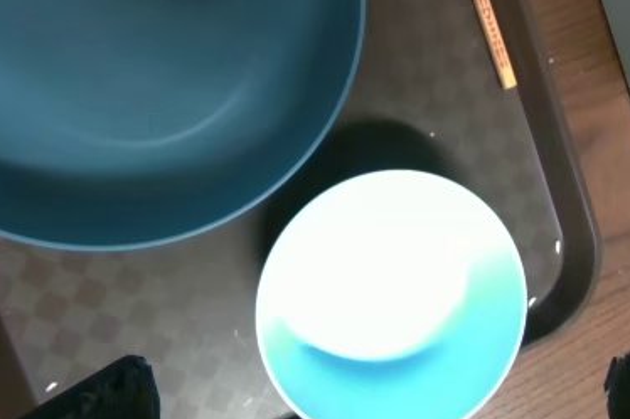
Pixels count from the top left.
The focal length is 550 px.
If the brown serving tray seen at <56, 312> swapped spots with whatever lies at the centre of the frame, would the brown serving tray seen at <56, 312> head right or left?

right

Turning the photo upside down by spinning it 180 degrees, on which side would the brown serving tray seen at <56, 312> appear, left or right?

right

